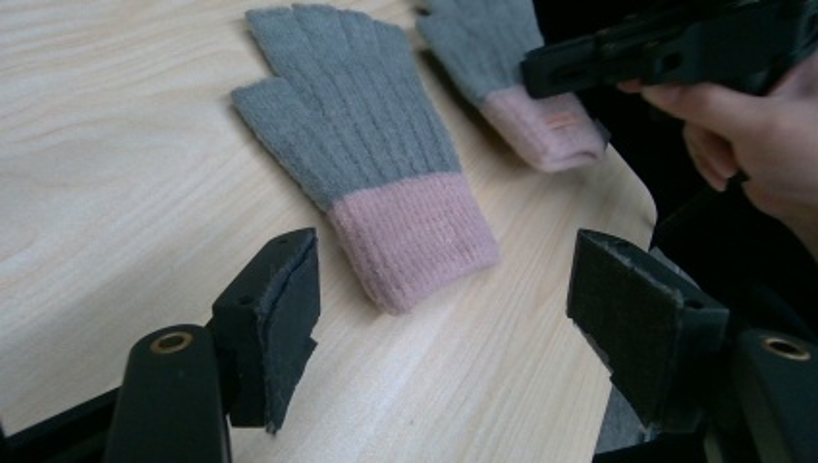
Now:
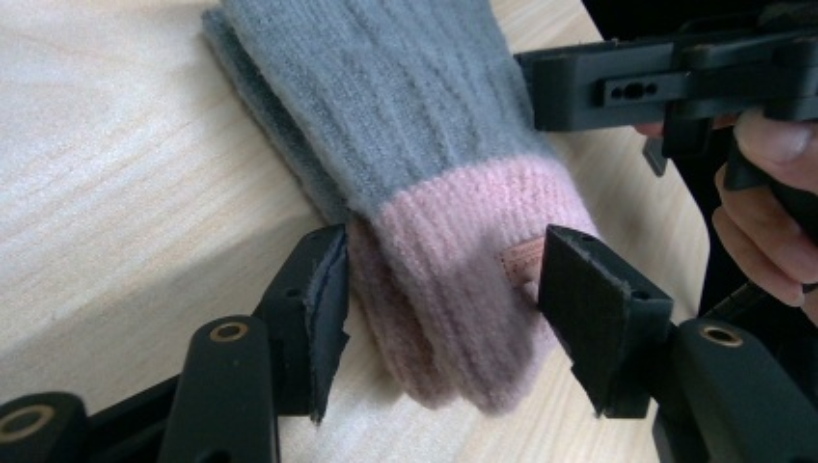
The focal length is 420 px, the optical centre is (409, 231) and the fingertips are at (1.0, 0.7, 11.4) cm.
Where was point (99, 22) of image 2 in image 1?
[176, 108]
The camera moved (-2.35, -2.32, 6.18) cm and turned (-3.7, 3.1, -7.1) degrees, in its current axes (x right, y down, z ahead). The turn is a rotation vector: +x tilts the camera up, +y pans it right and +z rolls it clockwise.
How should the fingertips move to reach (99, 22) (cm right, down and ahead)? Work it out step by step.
Match in image 1: (176, 108)
Lens distortion: small
Without the rotation = (176, 108) rotated by (3.7, -3.1, 7.1) degrees = (159, 42)
Disparity in x = 159 − 99 = 60 px
Pixels from centre = 159 − 409 = -250 px
Depth = (focal length × move right − pixels from centre × move ahead) / disparity = (420 × (-2.35) − (-250) × 6.18) / 60 = (-987 − (-1545)) / 60 = 558 / 60 = 9.3 cm
Right of the camera = (x − centre x) × depth / focal length = (99 − 409) × 9.3 / 420 = -6.9 cm
Down from the camera = (y − centre y) × depth / focal length = (22 − 231) × 9.3 / 420 = -4.6 cm
Offset = (right, down, depth) − fingertips = (-6.9, -4.6, 9.3) − (1.0, 0.7, 11.4) = (-7.9, -5.3, -2.1) cm
Is that point where the fingertips would close? no
